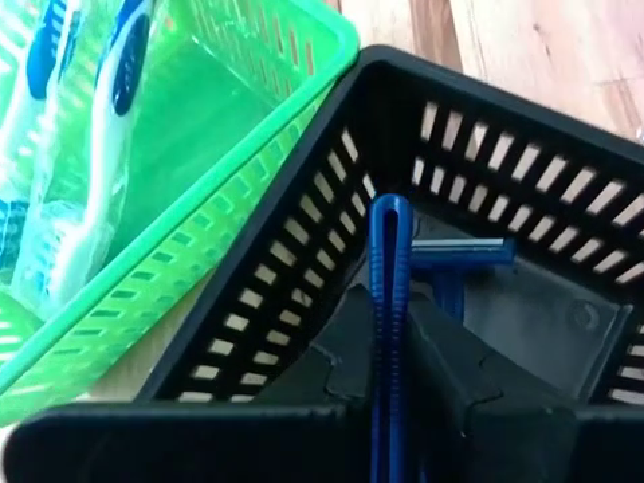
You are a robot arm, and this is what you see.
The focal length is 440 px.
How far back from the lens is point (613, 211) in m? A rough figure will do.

0.11

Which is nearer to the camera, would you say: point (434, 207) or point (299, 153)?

point (299, 153)

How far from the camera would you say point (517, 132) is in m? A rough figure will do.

0.10

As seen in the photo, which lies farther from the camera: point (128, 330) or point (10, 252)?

point (10, 252)

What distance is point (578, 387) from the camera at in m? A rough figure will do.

0.13

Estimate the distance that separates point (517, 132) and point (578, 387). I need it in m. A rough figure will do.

0.08

